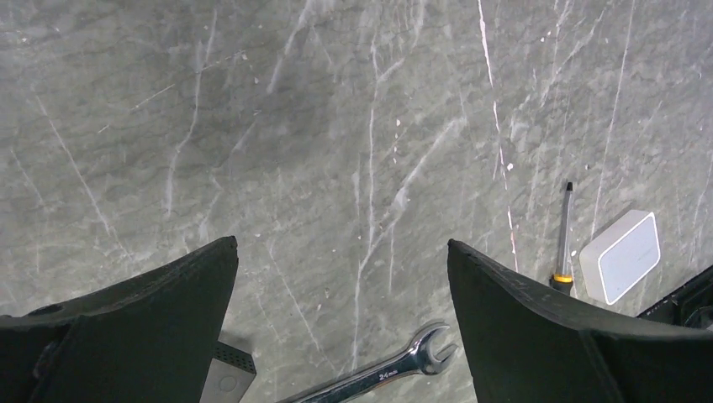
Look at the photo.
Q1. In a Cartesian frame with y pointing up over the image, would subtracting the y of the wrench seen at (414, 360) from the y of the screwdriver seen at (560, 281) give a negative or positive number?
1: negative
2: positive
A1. 2

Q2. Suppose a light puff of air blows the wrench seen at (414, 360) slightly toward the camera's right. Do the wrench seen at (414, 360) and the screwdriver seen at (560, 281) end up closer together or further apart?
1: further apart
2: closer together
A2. 2

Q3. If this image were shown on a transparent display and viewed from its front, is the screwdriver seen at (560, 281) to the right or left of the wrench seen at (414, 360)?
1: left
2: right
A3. 2

